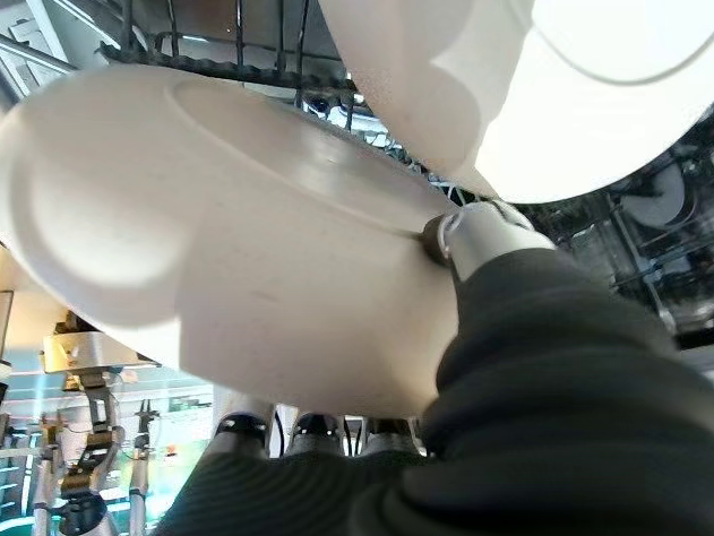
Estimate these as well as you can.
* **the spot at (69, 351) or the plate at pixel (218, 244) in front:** The plate at pixel (218, 244).
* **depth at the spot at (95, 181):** 82 mm.
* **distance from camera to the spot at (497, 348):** 54 mm.
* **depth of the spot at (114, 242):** 81 mm.
